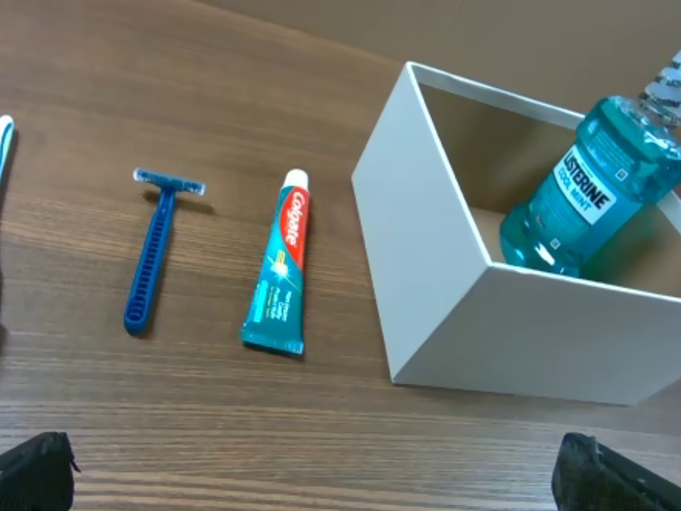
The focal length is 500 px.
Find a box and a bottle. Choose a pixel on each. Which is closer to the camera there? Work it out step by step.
Box: at (496, 327), depth ≈ 25.0 cm
Bottle: at (622, 164), depth ≈ 30.7 cm
Compare the depths: 25.0 < 30.7
Closer to the camera: box
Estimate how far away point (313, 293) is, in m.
0.312
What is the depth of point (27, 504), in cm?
8.1
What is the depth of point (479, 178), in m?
0.413
